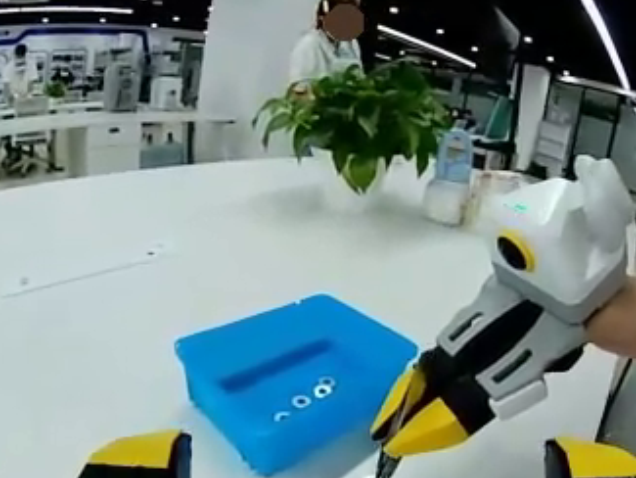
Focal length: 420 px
range the surface at (480, 222) to the container at pixel (294, 381): 24.0 inches
viewer distance to the surface at (71, 132): 100.5 inches
which farther the container at pixel (294, 381) or the surface at (498, 77): the surface at (498, 77)
measured depth of the surface at (163, 228): 26.7 inches
lens-to-surface at (202, 32) distance: 207.0 inches
point-to-point distance the surface at (139, 455)–the surface at (163, 228): 25.0 inches
the surface at (139, 455) z-depth: 3.5 inches
the surface at (480, 222) depth from viewpoint: 32.1 inches
